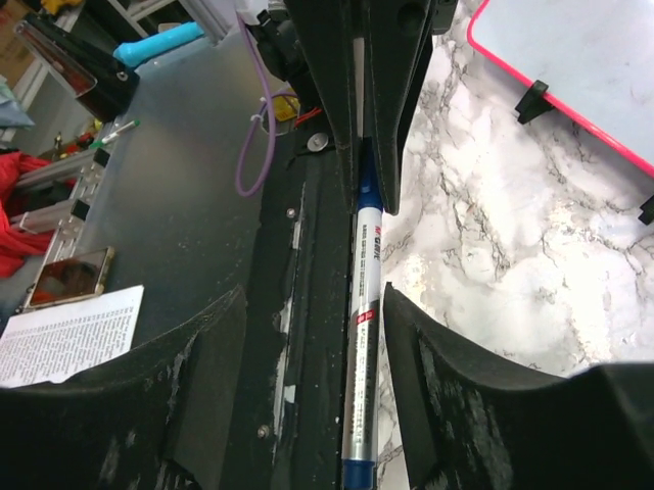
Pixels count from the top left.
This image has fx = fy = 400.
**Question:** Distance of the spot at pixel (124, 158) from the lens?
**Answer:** The depth is 73 cm.

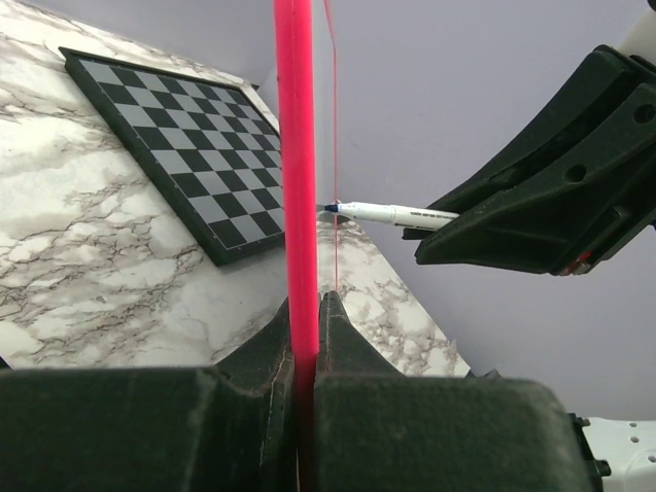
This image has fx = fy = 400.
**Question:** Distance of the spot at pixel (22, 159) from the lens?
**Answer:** The depth is 35 cm.

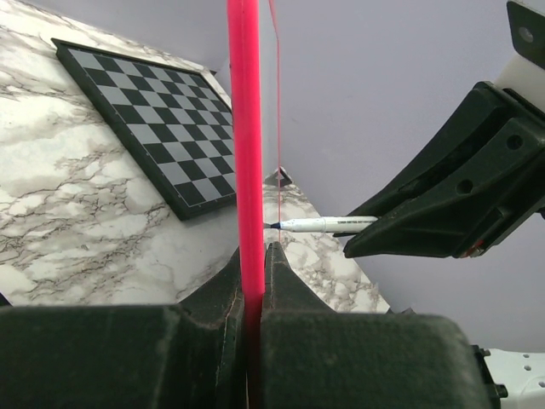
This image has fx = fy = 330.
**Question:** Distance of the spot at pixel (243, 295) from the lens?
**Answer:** The depth is 9 cm.

